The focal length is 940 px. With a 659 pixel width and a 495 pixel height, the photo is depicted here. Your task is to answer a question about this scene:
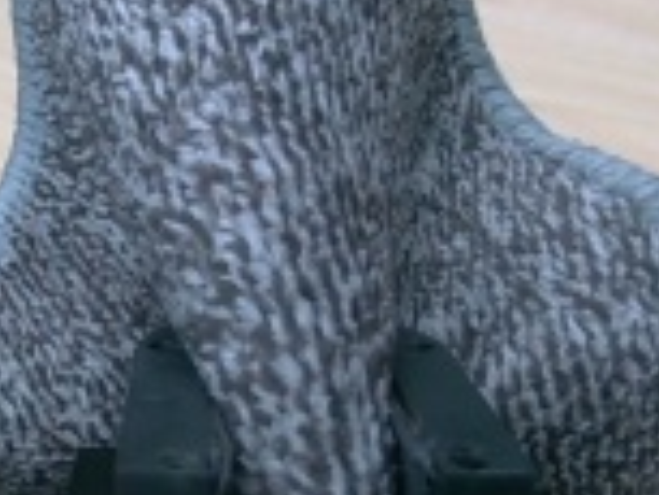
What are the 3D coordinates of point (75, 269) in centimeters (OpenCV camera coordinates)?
(-2.5, 0.2, 9.1)

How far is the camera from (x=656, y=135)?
13.66 inches

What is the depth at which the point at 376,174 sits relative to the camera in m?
0.09

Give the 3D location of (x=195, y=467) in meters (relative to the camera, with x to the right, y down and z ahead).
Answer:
(-0.011, 0.017, 0.073)

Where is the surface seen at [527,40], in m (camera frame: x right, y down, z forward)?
(0.076, -0.081, 0.392)

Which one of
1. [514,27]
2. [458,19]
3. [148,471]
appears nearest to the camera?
[148,471]

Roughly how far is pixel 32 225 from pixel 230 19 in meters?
0.03

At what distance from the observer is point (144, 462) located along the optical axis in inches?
2.86

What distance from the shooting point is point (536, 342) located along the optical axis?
0.314 feet

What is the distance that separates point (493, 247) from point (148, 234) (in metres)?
0.04

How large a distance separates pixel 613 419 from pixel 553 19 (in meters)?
0.33

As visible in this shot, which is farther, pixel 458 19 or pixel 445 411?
pixel 458 19

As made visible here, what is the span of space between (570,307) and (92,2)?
0.05 metres

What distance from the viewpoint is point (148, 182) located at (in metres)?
0.09

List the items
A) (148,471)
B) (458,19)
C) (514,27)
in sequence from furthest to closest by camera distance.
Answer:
(514,27), (458,19), (148,471)

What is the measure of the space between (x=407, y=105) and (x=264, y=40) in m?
0.02

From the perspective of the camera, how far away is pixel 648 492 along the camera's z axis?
0.10m

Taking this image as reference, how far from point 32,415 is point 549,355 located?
0.05 metres

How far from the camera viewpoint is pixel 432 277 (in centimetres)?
9.7

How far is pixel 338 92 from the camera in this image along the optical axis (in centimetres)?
8.9

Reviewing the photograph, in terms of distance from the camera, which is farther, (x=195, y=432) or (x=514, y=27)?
(x=514, y=27)

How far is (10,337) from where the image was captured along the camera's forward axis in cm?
8.9

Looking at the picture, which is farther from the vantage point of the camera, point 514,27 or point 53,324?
point 514,27
